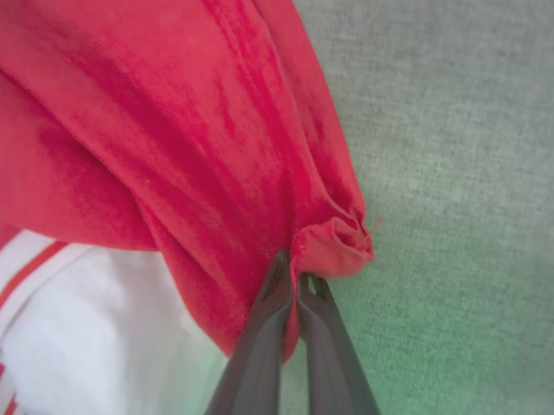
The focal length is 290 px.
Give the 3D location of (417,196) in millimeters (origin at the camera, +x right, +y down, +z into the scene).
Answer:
(48, -4, 94)

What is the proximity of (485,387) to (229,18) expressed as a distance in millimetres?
155

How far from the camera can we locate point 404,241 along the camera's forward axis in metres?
0.097

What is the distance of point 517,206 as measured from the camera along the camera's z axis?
0.088m

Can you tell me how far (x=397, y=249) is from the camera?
98 millimetres

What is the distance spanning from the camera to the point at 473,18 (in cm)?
8.2

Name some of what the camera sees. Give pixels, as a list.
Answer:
- garment (152, 144)

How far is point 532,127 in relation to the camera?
0.272ft

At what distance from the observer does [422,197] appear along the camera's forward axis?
0.309ft

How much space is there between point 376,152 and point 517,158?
0.044m

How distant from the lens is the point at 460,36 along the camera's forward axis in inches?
3.24

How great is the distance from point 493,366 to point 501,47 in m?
0.107

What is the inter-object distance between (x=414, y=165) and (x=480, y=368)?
77 millimetres

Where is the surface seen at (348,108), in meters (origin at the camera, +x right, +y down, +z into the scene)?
(0.024, -0.033, 0.093)

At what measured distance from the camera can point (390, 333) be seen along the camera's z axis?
3.98 inches
